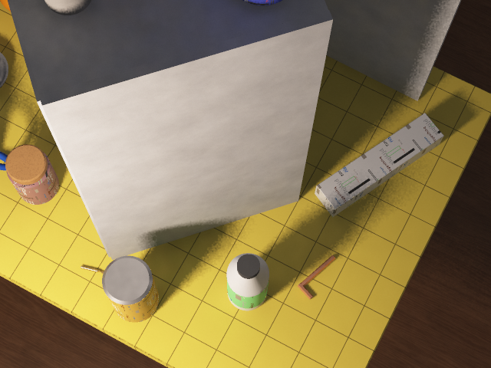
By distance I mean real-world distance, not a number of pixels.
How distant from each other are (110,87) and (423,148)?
65.3cm

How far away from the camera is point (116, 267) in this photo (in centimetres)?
128.3

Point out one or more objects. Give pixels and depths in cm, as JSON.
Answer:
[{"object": "jar", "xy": [31, 174], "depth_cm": 134.9}, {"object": "bottle", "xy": [247, 281], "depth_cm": 127.7}]

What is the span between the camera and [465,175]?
2268 mm

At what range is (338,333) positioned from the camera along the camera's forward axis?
1.38 m

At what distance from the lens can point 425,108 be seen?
1.50 m

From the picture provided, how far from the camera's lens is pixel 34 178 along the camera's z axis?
1348 millimetres

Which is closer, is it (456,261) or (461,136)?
(461,136)

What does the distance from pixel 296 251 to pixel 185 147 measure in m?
0.37

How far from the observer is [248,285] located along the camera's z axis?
128.2cm

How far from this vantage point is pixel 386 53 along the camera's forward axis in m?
1.42

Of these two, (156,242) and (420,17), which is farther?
(156,242)

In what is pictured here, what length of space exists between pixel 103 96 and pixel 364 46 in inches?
24.03

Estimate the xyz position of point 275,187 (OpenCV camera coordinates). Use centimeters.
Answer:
(4.1, 0.5, 134.8)

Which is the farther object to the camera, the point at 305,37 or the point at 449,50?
the point at 449,50

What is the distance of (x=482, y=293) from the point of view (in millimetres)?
2175

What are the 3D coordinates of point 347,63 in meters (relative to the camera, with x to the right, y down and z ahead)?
(0.156, -0.186, 1.509)

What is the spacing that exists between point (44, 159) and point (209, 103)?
0.42 meters
